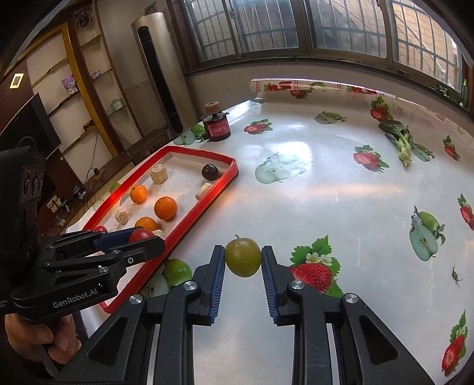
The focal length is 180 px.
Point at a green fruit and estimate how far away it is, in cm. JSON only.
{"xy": [242, 257], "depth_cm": 11.5}
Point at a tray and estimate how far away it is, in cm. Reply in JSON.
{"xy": [201, 207], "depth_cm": 24.9}
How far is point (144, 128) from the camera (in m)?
1.780
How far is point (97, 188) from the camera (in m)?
1.339
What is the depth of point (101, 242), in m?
0.134
